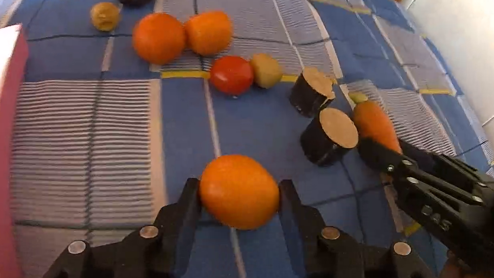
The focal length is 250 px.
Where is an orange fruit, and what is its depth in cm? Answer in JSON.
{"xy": [239, 192], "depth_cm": 10.7}
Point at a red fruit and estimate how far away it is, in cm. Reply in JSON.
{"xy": [230, 73], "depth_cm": 17.0}
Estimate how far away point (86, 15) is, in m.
0.19
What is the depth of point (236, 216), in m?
0.11
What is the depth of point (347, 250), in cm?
6.7
